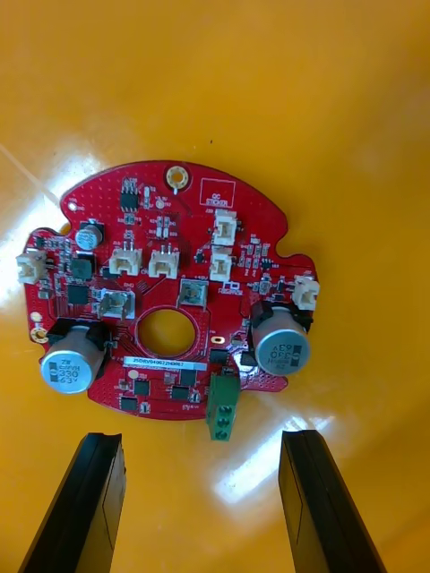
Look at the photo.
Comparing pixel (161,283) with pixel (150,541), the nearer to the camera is pixel (161,283).
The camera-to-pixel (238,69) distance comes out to 104 mm.
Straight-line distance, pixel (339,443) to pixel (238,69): 136 mm.
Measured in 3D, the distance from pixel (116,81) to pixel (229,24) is 37 mm.
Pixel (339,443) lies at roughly 134 mm from the camera.
